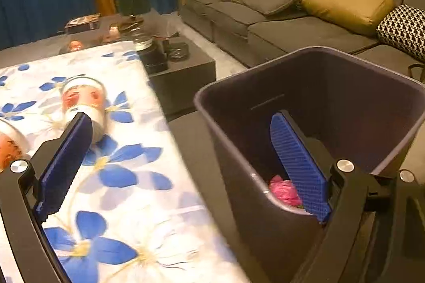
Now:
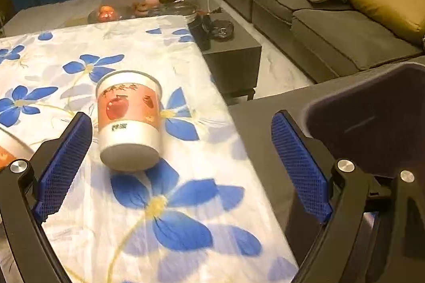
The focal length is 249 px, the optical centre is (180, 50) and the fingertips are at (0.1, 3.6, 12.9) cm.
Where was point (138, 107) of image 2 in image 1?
[87, 98]
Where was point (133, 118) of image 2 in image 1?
[82, 104]
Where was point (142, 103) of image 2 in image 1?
[89, 95]
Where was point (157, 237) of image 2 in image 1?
[101, 181]
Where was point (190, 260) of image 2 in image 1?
[122, 194]
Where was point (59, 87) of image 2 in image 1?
[37, 100]
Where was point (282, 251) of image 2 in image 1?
[187, 187]
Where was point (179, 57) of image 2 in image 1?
[126, 71]
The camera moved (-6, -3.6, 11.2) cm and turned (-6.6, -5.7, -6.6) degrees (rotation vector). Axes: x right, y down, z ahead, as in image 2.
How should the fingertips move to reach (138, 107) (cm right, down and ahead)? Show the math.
Match in image 1: (87, 98)
Lens distortion: small
Without the rotation = (87, 98) rotated by (6.6, 5.7, 6.6) degrees = (112, 59)
Parallax in y = 59 - 107 = -48 px
Pixels from centre = 59 - 50 = 9 px
Depth = (focal length * move down - pixels from centre * move ahead) / parallax = (249 * (-3.6) - 9 * 11.2) / (-48) = (-896.4 - 100.8) / (-48) = -997.2 / (-48) = 20.8 cm
Right of the camera ~ -3.6 cm
Down from the camera ~ 4.9 cm
Offset = (right, down, depth) - fingertips = (-3.6, 4.9, 20.8) - (0.1, 3.6, 12.9) = (-3.7, 1.3, 7.9) cm
Would the fingertips close on that exact spot? no
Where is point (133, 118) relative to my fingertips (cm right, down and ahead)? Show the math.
Match in image 1: (82, 104)
Lens distortion: small
Without the rotation = (82, 104) rotated by (6.6, 5.7, 6.6) degrees = (107, 64)
Parallax in y = 64 - 118 = -54 px
Pixels from centre = 64 - 50 = 14 px
Depth = (focal length * move down - pixels from centre * move ahead) / parallax = (249 * (-3.6) - 14 * 11.2) / (-54) = (-896.4 - 156.8) / (-54) = -1053.2 / (-54) = 19.5 cm
Right of the camera ~ -3.8 cm
Down from the camera ~ 5.5 cm
Offset = (right, down, depth) - fingertips = (-3.8, 5.5, 19.5) - (0.1, 3.6, 12.9) = (-3.9, 1.9, 6.6) cm
Would the fingertips close on that exact spot? no
